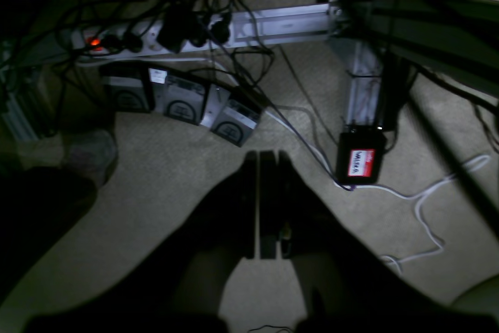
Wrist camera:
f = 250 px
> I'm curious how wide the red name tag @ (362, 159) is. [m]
0.058 metres
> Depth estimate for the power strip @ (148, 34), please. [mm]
444 millimetres
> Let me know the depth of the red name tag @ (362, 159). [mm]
591 millimetres
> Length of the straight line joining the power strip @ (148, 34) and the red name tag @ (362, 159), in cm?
50.9 centimetres
